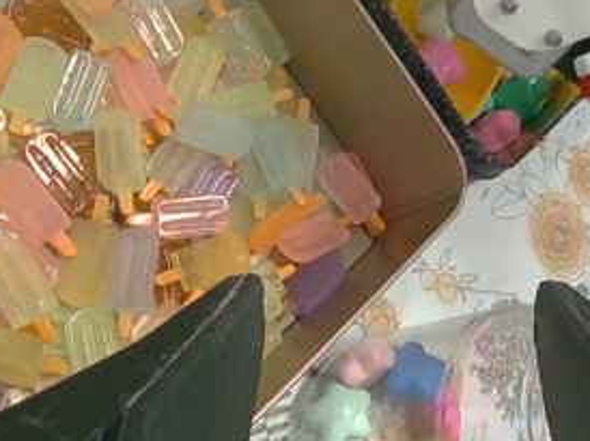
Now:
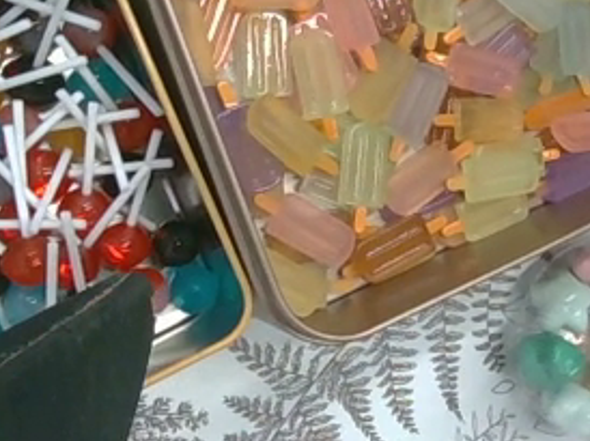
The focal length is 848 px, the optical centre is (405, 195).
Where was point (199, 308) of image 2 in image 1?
out of view
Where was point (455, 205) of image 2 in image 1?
hidden
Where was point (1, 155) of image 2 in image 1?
out of view
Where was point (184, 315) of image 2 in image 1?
out of view
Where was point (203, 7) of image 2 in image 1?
out of view
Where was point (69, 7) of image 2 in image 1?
out of view
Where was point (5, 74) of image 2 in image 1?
out of view
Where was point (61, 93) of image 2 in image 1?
out of view
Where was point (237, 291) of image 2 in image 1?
out of view
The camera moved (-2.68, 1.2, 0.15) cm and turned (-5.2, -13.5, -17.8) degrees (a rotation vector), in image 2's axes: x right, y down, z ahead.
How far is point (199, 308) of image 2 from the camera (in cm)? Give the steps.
Same point in image 1: out of view, so can't triangulate
Depth ≈ 24.8 cm
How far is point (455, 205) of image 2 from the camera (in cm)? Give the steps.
Same point in image 1: hidden, so can't triangulate
Depth ≈ 29.0 cm
